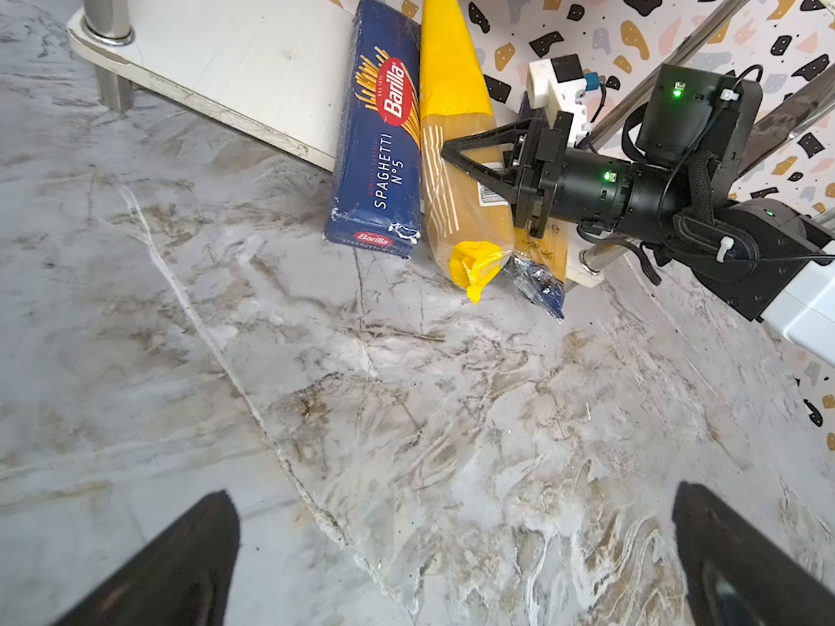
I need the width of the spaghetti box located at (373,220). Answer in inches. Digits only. 2.6
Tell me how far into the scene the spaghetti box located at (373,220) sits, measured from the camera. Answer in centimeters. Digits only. 32.9
